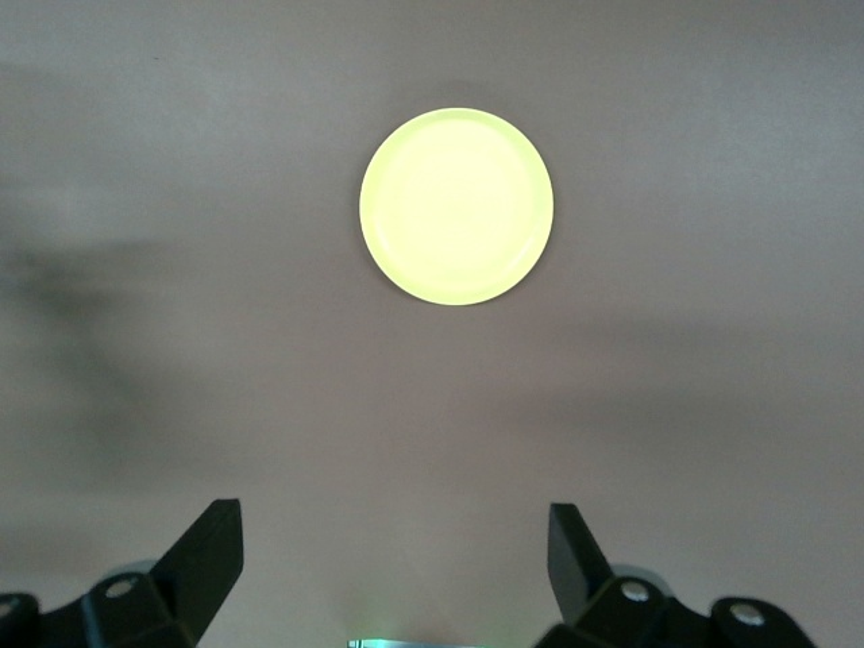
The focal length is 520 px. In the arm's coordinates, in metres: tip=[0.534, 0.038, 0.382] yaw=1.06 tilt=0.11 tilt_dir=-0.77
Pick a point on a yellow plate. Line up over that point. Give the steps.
Yellow plate: pixel (456, 188)
Going straight down, the gripper lands at: (431, 301)
Error right in the picture ≈ 0.026 m
Error up in the picture ≈ 0.112 m
Picture right, in the arm's axes = (cos(yaw), sin(yaw)) = (cos(1.06), sin(1.06)) = (0.489, 0.872)
Picture up, in the arm's axes = (-sin(yaw), cos(yaw)) = (-0.872, 0.489)
Move = error right · picture right + error up · picture up = 0.026 · (0.489, 0.872) + 0.112 · (-0.872, 0.489) = (-0.085, 0.077) m
Goal = tip + move = (0.534, 0.038) + (-0.085, 0.077) = (0.449, 0.115) m
Length of the move = √((-0.085)² + 0.077²) = 0.115 m
Already lined up (within 0.02 m)? 0.115 ≥ 0.02, so no
